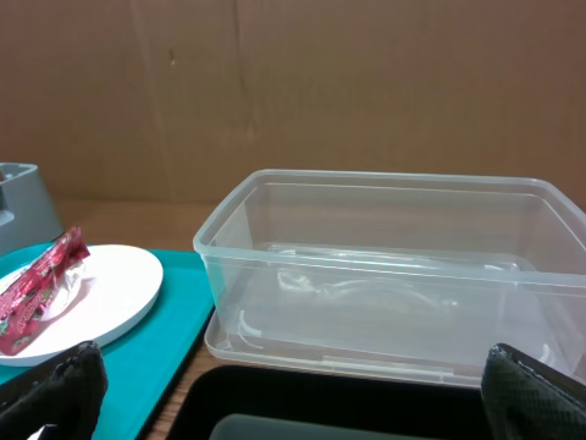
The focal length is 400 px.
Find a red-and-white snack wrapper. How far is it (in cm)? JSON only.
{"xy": [6, 322], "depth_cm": 34.1}
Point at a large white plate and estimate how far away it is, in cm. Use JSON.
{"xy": [122, 274], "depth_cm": 45.9}
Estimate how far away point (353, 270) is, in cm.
28.4
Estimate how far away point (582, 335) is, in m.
0.284
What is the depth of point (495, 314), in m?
0.294
